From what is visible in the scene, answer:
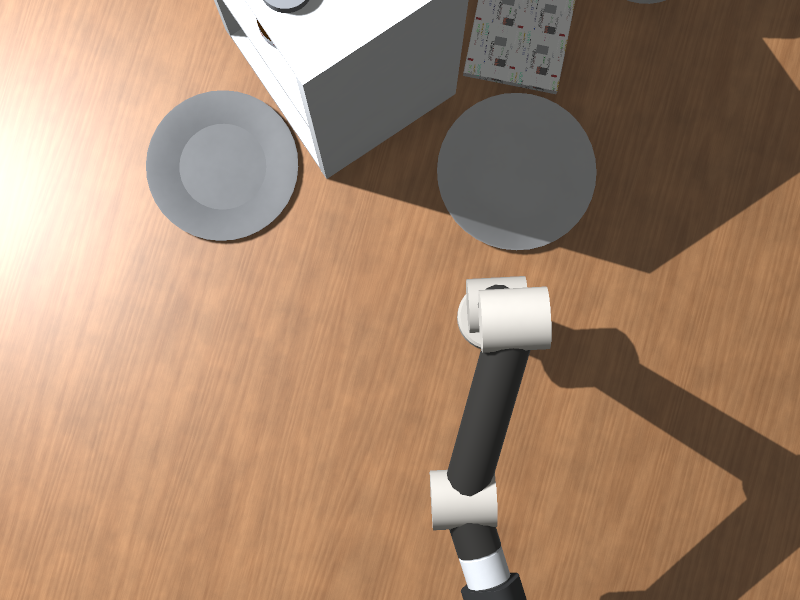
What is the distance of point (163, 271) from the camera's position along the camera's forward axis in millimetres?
2530

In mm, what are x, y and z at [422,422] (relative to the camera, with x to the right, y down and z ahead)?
(33, 178, 2506)

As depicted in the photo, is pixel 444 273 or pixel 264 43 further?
pixel 444 273

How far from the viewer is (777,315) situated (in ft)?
8.27

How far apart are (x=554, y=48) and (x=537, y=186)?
20.5 centimetres

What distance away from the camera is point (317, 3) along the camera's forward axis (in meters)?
1.94

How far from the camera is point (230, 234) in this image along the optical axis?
252.0cm

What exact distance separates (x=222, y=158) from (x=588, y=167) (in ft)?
1.77

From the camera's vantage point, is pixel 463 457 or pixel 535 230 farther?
pixel 535 230

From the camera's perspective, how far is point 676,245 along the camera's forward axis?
2532mm

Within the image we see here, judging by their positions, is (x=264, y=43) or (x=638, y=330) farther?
(x=638, y=330)

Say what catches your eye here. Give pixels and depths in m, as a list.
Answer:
- plate (516, 171): 2.540 m

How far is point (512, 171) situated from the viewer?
8.333 feet

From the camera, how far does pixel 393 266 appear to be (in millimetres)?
2530

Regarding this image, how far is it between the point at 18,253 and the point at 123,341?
0.20 m

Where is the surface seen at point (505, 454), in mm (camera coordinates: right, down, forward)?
(153, 224, 2501)

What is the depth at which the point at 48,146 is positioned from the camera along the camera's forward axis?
2.55m

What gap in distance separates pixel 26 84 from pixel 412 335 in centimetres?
68.4
